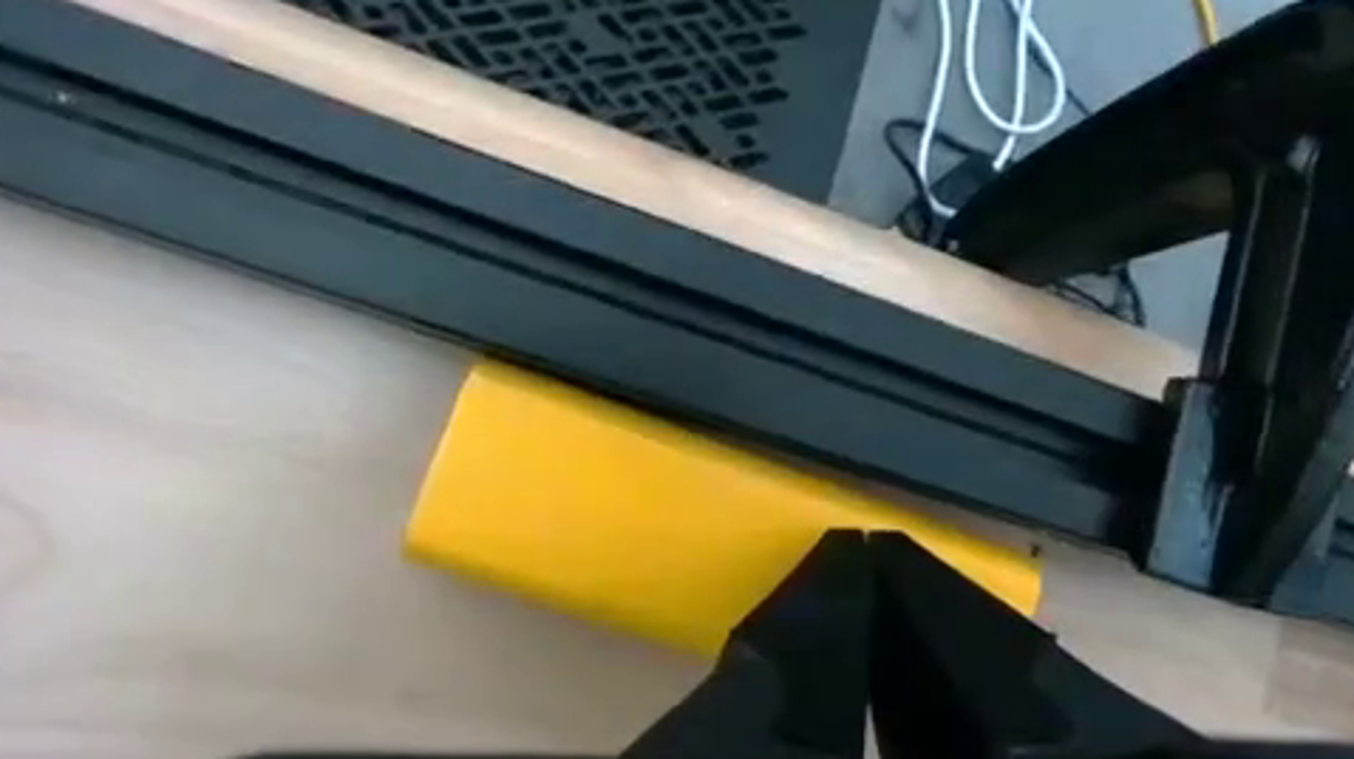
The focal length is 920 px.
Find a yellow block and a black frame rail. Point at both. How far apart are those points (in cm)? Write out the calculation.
Yellow block: at (587, 508), depth: about 10.4 cm
Black frame rail: at (32, 97), depth: about 9.3 cm
Difference in the image plane: about 7.0 cm
Depth difference = 10.4 - 9.3 = 1.1 cm
Distance = sqrt(difference in the image plane^2 + depth difference^2) = sqrt(7.0^2 + 1.1^2) = 7.1 cm
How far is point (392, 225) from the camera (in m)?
0.101
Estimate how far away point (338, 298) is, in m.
0.099
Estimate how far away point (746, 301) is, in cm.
10.5
